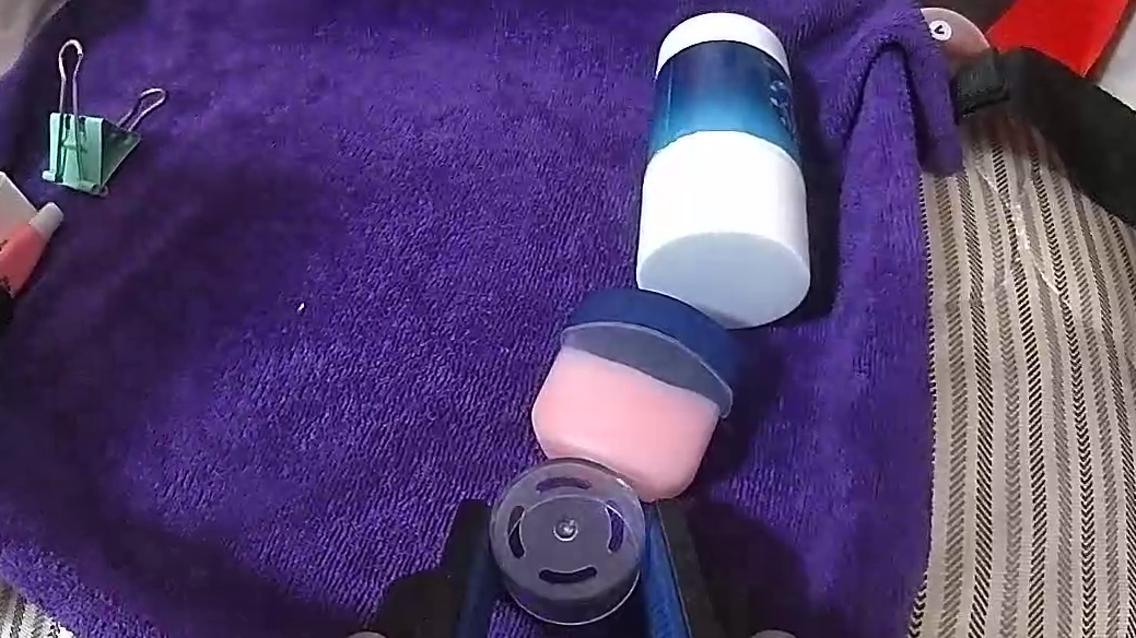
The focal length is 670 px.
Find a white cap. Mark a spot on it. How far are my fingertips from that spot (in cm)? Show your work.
Where the fingertips would meet: at (576, 535), depth ≈ 12.9 cm
White cap: at (722, 197), depth ≈ 12.3 cm
Ahead = object depth - fingertip depth = 12.3 - 12.9 = -0.6 cm
Right of the fingertips ≈ 2.8 cm
Down from the fingertips ≈ -6.6 cm
Distance = √(ahead² + right² + down²) = √((-0.6)² + 2.8² + (-6.6)²) = 7.2 cm
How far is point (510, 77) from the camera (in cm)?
19.2
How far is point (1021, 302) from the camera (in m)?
0.153
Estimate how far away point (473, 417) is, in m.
0.141
